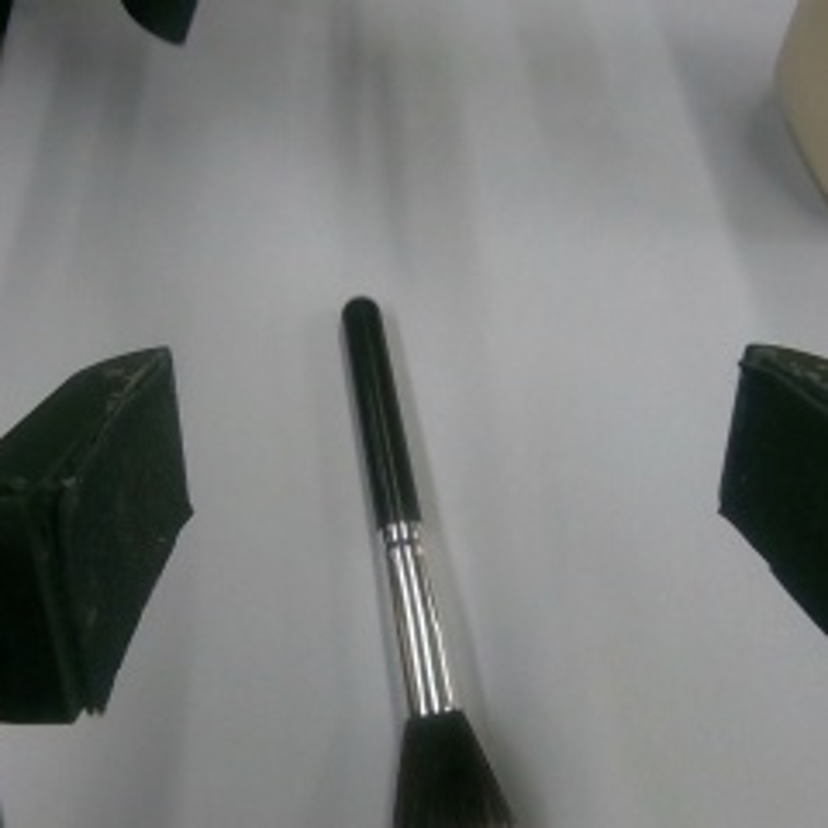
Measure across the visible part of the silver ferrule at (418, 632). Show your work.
Physical size ≈ 4.5 cm
Endpoints: (397, 526), (434, 712)
Size in pixels = √((434 − 397)² + (712 − 526)²) = 190 px
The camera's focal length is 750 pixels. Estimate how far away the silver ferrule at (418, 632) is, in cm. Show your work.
Distance from the camera = focal length × physical size / size in pixels = 750 × 4.5 / 190 = 17.8 cm
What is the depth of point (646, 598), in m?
0.18
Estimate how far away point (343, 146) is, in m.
0.27
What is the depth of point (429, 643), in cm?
17.8
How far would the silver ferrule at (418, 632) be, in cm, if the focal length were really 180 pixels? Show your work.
Distance from the camera = focal length × physical size / size in pixels = 180 × 4.5 / 190 = 4.3 cm
